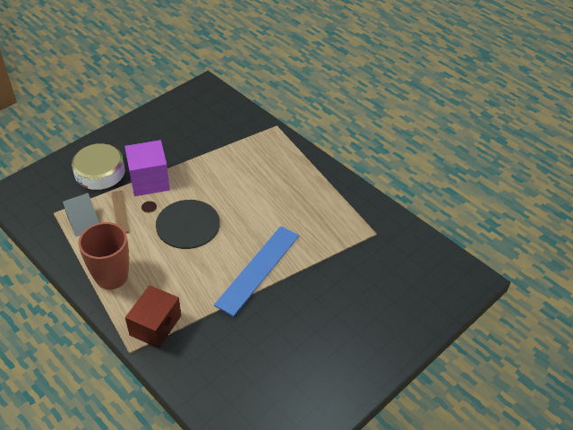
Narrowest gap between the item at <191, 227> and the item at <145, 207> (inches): 0.5 inches
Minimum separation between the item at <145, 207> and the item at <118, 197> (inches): 1.0 inches
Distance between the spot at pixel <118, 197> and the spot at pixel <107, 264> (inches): 8.1 inches
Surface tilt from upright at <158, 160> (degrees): 88 deg
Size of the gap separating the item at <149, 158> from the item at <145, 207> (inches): 0.7 inches
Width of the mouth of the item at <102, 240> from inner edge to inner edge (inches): 2.4 inches
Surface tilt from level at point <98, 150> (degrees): 0 deg
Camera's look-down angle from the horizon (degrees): 48 deg
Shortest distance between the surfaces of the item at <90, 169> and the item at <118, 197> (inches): 0.6 inches
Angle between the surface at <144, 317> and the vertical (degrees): 90 deg
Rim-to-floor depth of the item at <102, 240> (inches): 3.1 inches
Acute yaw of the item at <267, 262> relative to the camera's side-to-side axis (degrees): 58 deg
